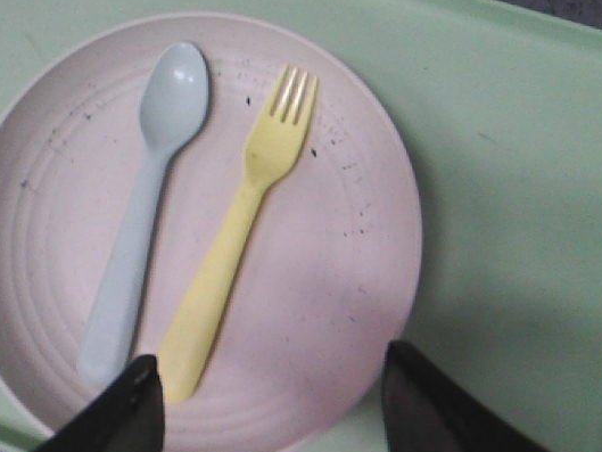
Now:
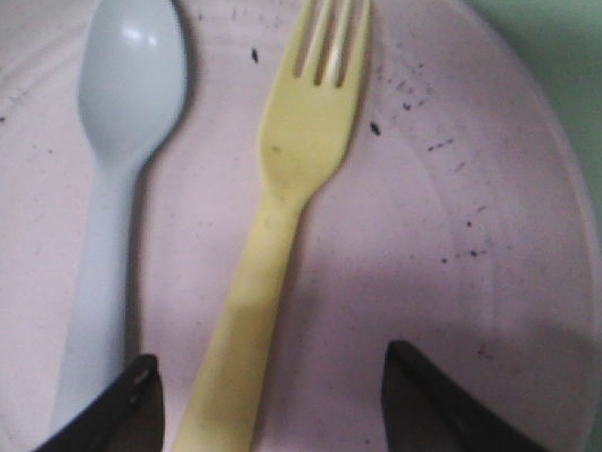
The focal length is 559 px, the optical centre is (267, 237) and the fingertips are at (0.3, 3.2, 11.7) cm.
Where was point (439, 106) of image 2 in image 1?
[350, 143]
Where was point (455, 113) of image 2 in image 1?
[359, 148]
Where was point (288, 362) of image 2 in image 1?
[245, 284]
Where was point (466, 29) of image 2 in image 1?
[366, 100]
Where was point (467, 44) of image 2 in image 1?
[366, 109]
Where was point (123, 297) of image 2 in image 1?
[150, 232]
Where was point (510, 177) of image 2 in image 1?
[384, 187]
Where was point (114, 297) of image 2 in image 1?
[144, 231]
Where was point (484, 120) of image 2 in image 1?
[373, 153]
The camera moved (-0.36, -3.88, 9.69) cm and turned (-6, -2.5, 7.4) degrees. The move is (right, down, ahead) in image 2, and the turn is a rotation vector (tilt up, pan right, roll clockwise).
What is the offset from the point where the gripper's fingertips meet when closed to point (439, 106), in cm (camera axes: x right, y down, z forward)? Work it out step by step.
Match in image 1: (350, 143)
Lens distortion: small
Corrected for the turn = (350, 143) rotated by (6, 2.5, -7.4) degrees = (360, 69)
Disparity in x = 360 - 439 = -79 px
Pixels from centre = 360 - 267 = 93 px
Depth = (focal length * move right - pixels from centre * move ahead) / disparity = (559 * (-0.36) - 93 * 9.69) / (-79) = (-201.24 - 901.17) / (-79) = -1102.41 / (-79) = 14.0 cm
Right of the camera = (x - centre x) * depth / focal length = (439 - 267) * 14.0 / 559 = 4.3 cm
Down from the camera = (y - centre y) * depth / focal length = (106 - 237) * 14.0 / 559 = -3.3 cm
Offset = (right, down, depth) - fingertips = (4.3, -3.3, 14.0) - (0.3, 3.2, 11.7) = (4.0, -6.5, 2.3) cm
Would the fingertips close on that exact spot? no
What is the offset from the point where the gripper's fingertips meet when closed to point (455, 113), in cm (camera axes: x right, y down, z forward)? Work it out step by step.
Match in image 1: (359, 148)
Lens distortion: small
Corrected for the turn = (359, 148) rotated by (6, 2.5, -7.4) degrees = (370, 73)
Disparity in x = 370 - 455 = -85 px
Pixels from centre = 370 - 267 = 103 px
Depth = (focal length * move right - pixels from centre * move ahead) / disparity = (559 * (-0.36) - 103 * 9.69) / (-85) = (-201.24 - 998.07) / (-85) = -1199.31 / (-85) = 14.1 cm
Right of the camera = (x - centre x) * depth / focal length = (455 - 267) * 14.1 / 559 = 4.7 cm
Down from the camera = (y - centre y) * depth / focal length = (113 - 237) * 14.1 / 559 = -3.1 cm
Offset = (right, down, depth) - fingertips = (4.7, -3.1, 14.1) - (0.3, 3.2, 11.7) = (4.4, -6.3, 2.4) cm
Would the fingertips close on that exact spot? no
